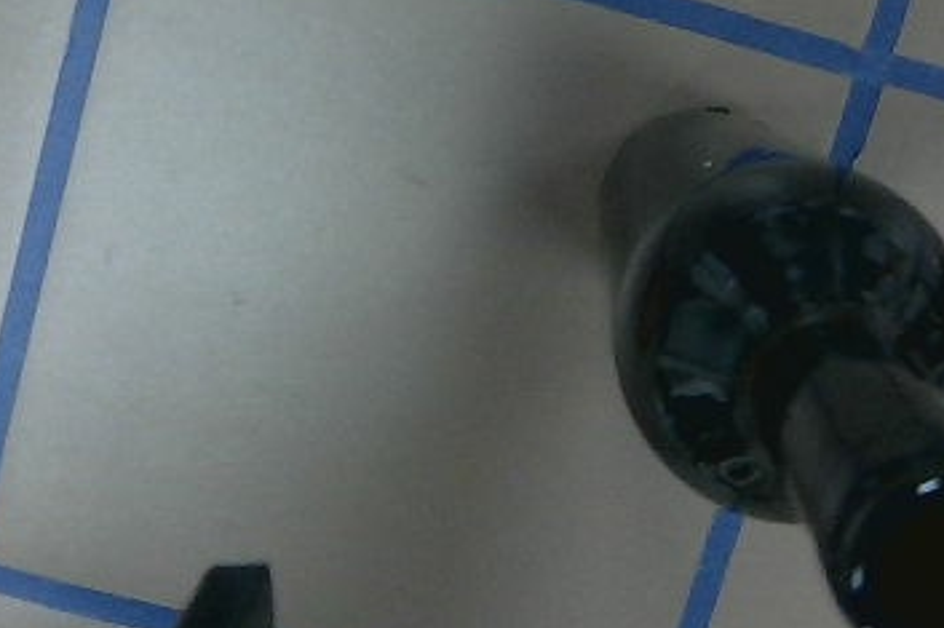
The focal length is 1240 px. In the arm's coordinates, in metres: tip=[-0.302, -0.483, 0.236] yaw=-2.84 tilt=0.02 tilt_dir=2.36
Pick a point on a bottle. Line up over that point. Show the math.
Bottle: pixel (792, 322)
Spot straight below the gripper: (579, 233)
Gap right in the image ≈ 0.031 m
Gap up in the image ≈ 0.020 m (measured parallel to the ground, though from here the point appears below the landing spot)
Image right, in the arm's axes = (cos(yaw), sin(yaw)) = (cos(-2.84), sin(-2.84)) = (-0.955, -0.297)
Image up, in the arm's axes = (-sin(yaw), cos(yaw)) = (0.297, -0.955)
Move = gap right × image right + gap up × image up = 0.031 × (-0.955, -0.297) + 0.020 × (0.297, -0.955) = (-0.024, -0.028) m
New position = tip + move = (-0.302, -0.483) + (-0.024, -0.028) = (-0.326, -0.511) m
Length of the move = √((-0.024)² + (-0.028)²) = 0.037 m
Lined up to begin with (within 0.02 m)? 0.037 ≥ 0.02, so no
